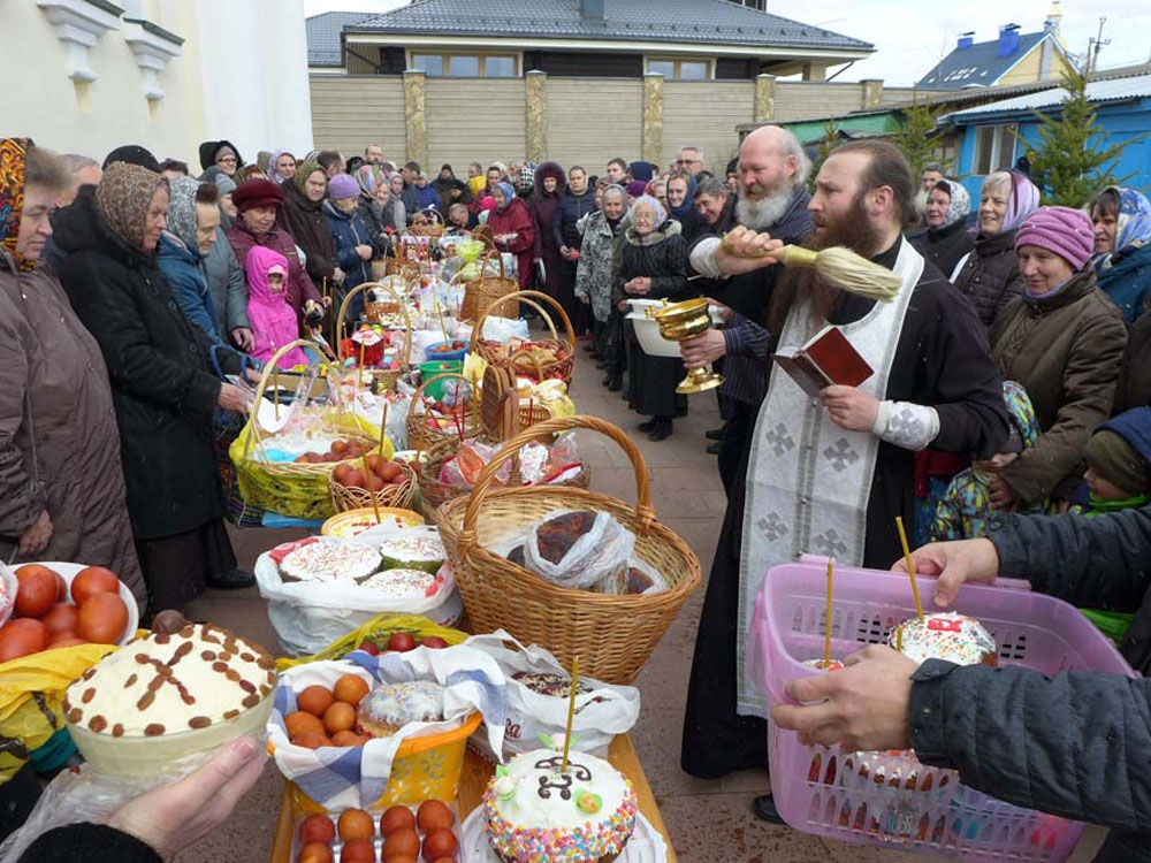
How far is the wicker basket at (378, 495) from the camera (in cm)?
264.1
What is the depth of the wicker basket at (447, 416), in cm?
334.2
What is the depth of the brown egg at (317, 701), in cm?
156.2
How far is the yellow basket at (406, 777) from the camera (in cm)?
145.2
